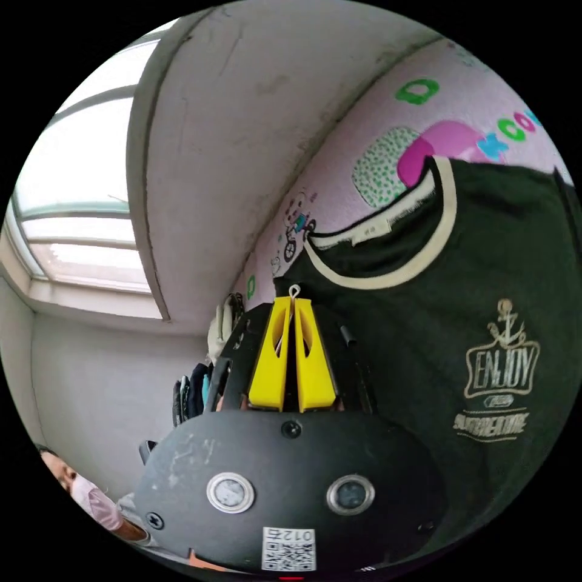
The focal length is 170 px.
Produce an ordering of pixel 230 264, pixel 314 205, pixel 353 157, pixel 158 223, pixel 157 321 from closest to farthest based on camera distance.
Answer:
1. pixel 353 157
2. pixel 314 205
3. pixel 158 223
4. pixel 230 264
5. pixel 157 321

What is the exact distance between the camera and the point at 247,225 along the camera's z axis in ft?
1.99

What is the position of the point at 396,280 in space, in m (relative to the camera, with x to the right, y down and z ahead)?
(0.132, -0.020, 0.185)

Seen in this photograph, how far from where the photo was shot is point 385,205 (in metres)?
0.20

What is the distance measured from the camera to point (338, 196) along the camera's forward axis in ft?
0.96

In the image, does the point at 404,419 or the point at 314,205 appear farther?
the point at 314,205

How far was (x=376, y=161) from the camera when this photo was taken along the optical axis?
0.703 ft

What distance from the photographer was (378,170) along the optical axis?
8.35 inches

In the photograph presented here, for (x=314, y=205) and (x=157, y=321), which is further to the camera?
(x=157, y=321)

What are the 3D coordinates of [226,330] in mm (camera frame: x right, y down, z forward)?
(-241, 130, 628)

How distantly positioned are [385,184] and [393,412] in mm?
315

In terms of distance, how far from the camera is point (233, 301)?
29.88 inches

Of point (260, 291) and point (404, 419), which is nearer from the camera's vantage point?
point (404, 419)

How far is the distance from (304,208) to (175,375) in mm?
2138

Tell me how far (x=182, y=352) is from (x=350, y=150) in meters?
2.29

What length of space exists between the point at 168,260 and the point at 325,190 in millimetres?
744

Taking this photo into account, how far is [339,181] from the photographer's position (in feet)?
0.96

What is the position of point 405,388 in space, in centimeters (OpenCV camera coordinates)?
(13.5, 10.5, 15.3)

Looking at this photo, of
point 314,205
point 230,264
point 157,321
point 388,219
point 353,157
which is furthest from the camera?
point 157,321

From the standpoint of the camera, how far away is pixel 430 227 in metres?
0.14

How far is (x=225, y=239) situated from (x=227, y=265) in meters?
0.18

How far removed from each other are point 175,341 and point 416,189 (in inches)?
92.70

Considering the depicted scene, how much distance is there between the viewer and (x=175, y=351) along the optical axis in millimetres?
1736
